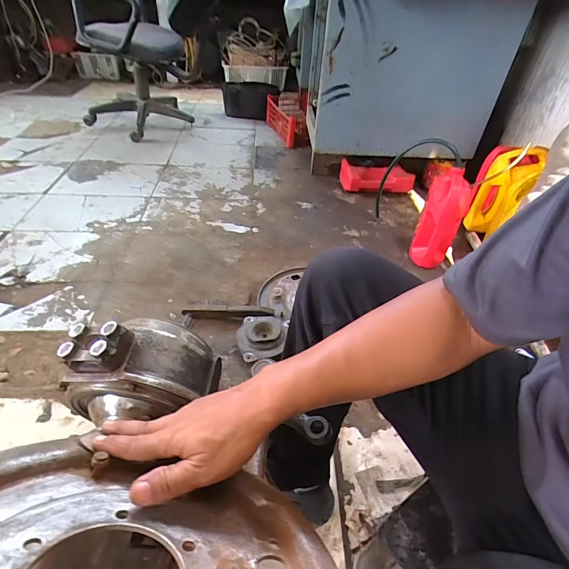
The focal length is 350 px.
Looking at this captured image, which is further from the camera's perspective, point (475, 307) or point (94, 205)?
point (94, 205)

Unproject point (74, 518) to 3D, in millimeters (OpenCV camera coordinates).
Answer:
(-151, 168, 255)

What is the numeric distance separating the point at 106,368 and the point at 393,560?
0.398 metres

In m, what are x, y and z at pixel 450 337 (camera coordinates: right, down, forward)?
(0.151, 0.048, 0.322)

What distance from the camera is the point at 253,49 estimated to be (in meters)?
2.455

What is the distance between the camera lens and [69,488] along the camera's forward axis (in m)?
0.285

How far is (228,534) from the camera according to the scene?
0.276 m

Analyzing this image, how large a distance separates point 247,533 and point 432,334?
226 mm

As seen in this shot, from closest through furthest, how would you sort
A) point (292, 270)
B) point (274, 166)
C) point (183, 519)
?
point (183, 519) < point (292, 270) < point (274, 166)

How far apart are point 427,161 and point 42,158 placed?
1.616 metres

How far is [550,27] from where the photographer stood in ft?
3.607

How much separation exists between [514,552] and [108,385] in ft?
1.302

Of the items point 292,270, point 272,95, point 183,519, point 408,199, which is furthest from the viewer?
point 272,95

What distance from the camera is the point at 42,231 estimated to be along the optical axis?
3.814 feet

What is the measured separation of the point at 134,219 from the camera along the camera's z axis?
1.250 metres

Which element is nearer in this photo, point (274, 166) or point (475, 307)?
point (475, 307)

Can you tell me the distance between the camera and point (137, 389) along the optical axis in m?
0.382

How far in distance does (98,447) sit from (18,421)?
57.0cm

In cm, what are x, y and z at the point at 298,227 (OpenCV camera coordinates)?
(5.1, -20.5, 128.3)

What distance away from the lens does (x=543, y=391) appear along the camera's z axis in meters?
0.353

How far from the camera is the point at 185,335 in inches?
17.89

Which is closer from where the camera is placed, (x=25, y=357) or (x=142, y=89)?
(x=25, y=357)

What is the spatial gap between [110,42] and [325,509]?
6.169ft
